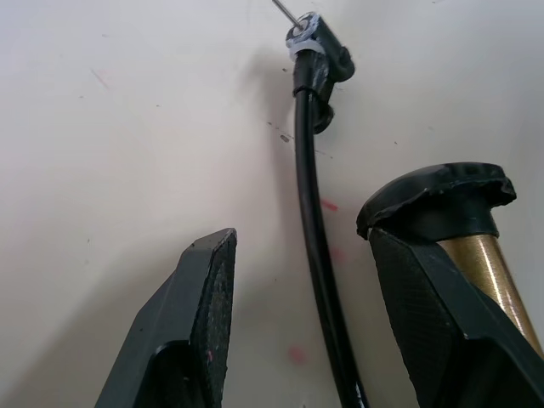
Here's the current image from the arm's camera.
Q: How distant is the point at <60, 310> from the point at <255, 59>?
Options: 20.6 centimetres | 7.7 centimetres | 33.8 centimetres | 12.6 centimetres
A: 12.6 centimetres
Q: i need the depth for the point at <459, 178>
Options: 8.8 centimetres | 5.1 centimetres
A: 8.8 centimetres
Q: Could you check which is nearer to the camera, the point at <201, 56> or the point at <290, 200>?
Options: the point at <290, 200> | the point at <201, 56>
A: the point at <290, 200>
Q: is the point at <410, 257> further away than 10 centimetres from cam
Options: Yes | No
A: No
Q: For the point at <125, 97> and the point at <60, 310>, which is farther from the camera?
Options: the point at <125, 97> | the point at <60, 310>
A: the point at <125, 97>
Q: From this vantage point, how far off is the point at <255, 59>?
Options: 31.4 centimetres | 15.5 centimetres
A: 15.5 centimetres
